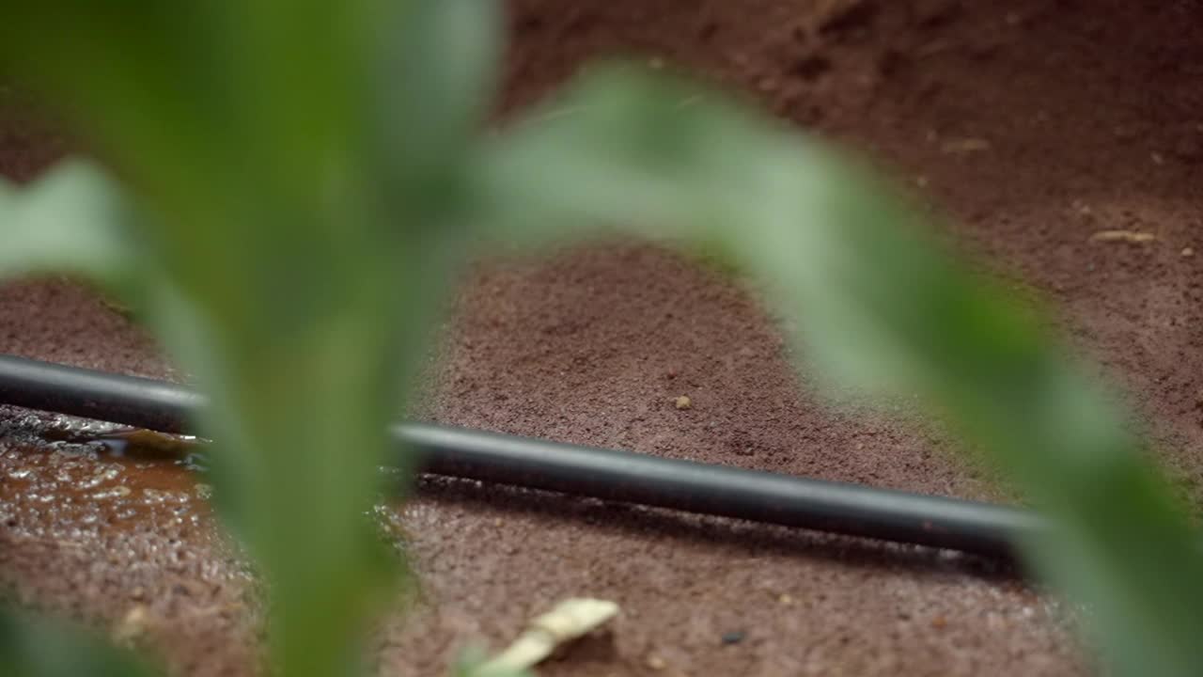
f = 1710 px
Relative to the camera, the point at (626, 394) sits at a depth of 25.4 inches.
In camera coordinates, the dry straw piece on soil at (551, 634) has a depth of 20.4 inches.
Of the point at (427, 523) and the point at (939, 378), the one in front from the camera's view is the point at (939, 378).
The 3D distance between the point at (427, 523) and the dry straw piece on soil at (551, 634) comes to 3.2 inches.
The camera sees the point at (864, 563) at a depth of 22.2 inches.
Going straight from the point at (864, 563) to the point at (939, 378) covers 11.9 inches.
